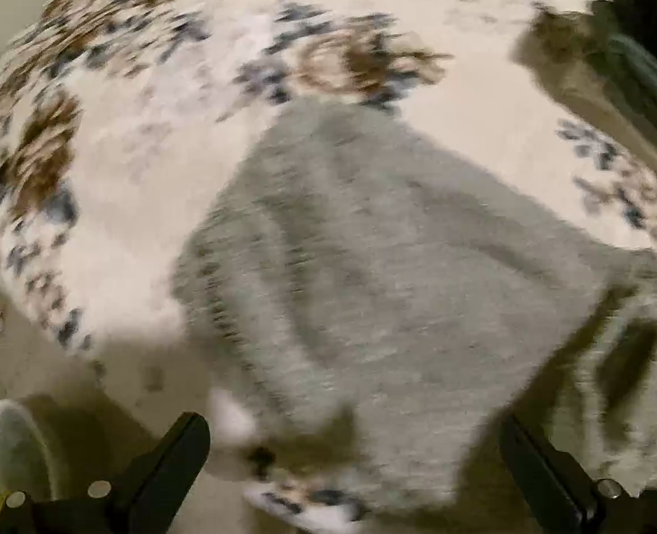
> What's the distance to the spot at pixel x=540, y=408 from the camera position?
About 18.8cm
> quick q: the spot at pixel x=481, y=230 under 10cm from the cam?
No
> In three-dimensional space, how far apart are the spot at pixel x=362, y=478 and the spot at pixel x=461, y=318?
About 12.7cm
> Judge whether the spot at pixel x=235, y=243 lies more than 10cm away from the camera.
Yes
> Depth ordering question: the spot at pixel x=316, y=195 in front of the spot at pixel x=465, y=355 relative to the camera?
No
